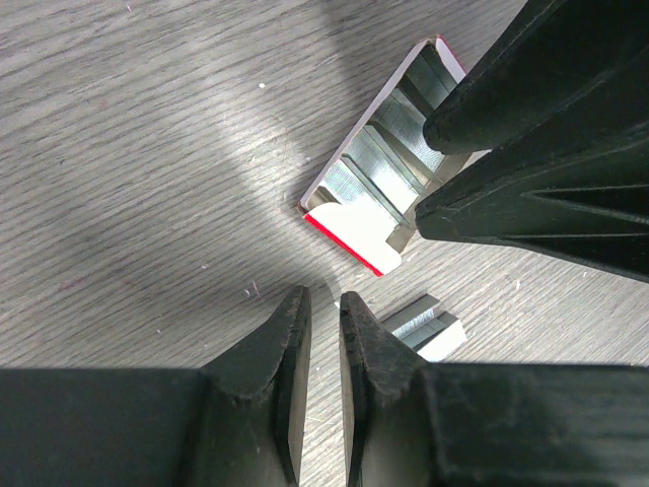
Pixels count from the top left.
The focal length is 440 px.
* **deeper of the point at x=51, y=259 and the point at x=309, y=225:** The point at x=309, y=225.
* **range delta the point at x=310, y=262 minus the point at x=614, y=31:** 1.9in.
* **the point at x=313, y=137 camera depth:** 5.4in.
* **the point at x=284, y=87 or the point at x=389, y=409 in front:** The point at x=389, y=409.
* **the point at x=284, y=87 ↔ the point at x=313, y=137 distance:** 0.7in.
